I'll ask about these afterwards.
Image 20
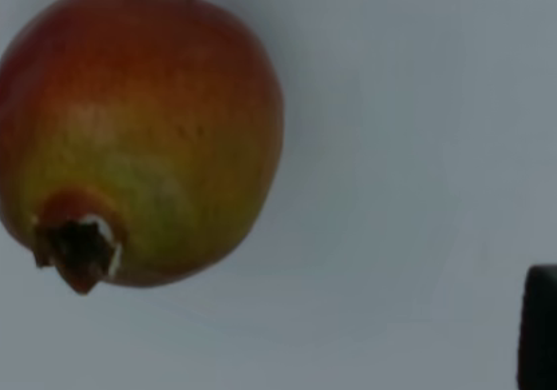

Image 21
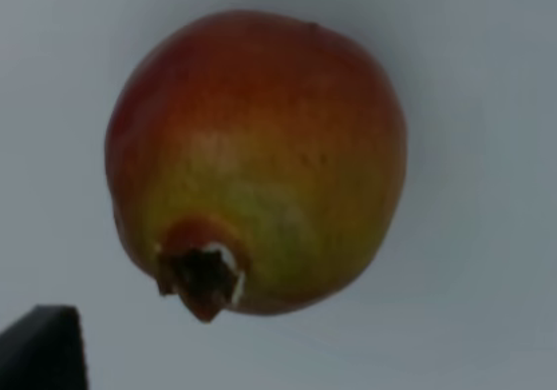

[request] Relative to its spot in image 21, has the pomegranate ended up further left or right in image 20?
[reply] left
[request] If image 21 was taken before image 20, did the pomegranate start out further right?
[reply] yes
